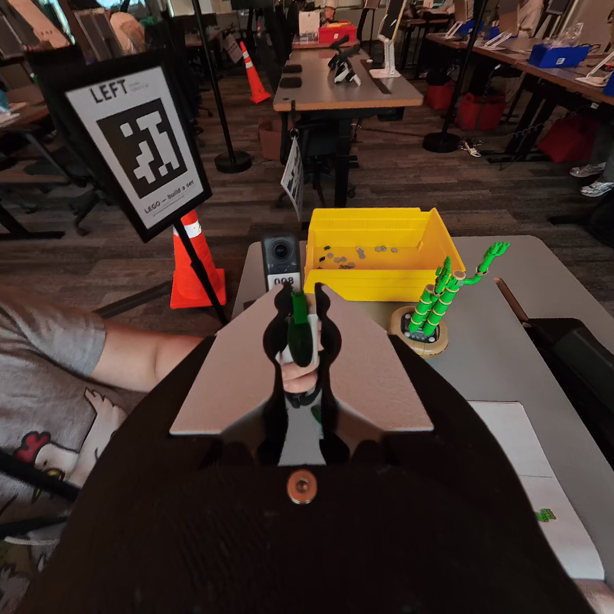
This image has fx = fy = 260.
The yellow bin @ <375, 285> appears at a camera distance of 51.0 cm.
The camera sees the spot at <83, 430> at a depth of 32.1 cm.
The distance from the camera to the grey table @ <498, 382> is 43.4 cm.
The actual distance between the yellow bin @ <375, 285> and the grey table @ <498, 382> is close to 26.3 cm.
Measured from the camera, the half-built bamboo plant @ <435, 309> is 39.0 cm away.
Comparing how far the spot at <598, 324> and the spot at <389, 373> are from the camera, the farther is the spot at <598, 324>.
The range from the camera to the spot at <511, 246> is 65.2 cm.
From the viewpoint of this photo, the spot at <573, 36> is 177.3 cm away.
